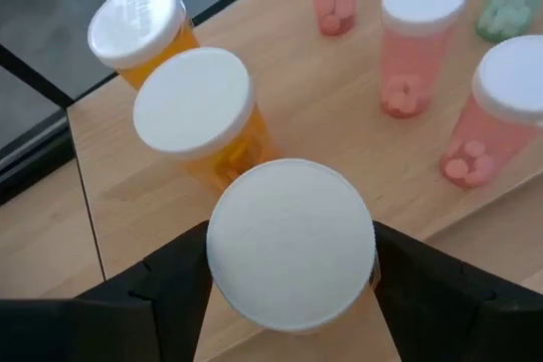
From the wrist camera, does the smooth white cap at x=134, y=26 show up left or right of the gripper? Left
Sideways, where's the small pink bottle at x=523, y=99 compared to the fingertips? 2.5 in to the right
Would the gripper still be short of the smooth white cap at x=134, y=26 after advancing 4.9 in in the direction it points? Return a boolean. False
